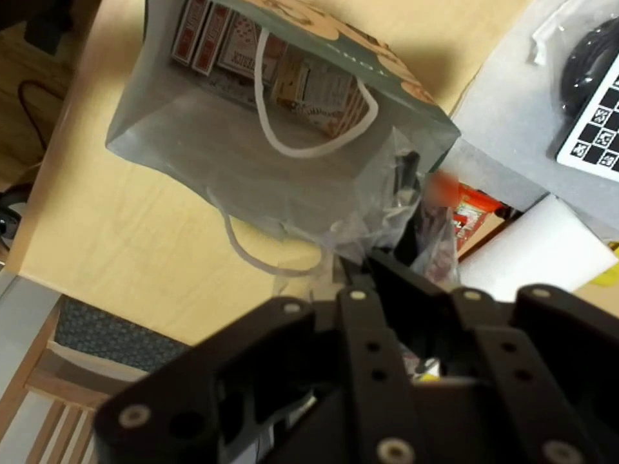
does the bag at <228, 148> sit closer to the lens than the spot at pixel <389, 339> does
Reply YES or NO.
NO.
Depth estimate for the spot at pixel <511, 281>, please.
The camera is 60.0 cm from the spot at pixel <511, 281>.
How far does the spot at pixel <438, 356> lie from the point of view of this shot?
I'd say 10.5 cm.
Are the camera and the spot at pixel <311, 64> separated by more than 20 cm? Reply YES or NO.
YES.
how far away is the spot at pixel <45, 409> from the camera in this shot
120.9 cm.
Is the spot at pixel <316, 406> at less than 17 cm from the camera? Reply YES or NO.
YES.
